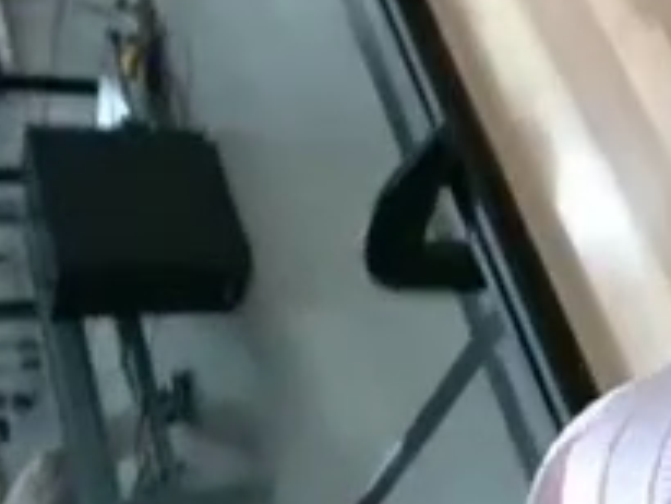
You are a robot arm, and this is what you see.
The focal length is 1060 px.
[request] distance from camera to the surface at [80, 57]? No need to be exact.
[reply] Approximately 5.4 m.
[request] Report the depth value at the surface at [371, 34]. No need to be exact.
[reply] Approximately 2.9 m.
[request] So how far away from us is the surface at [162, 109] in this picture? No need to be exact.
[reply] Approximately 4.6 m.
[request] what depth is the surface at [371, 482] at
No need to be exact.
[reply] Approximately 2.9 m.
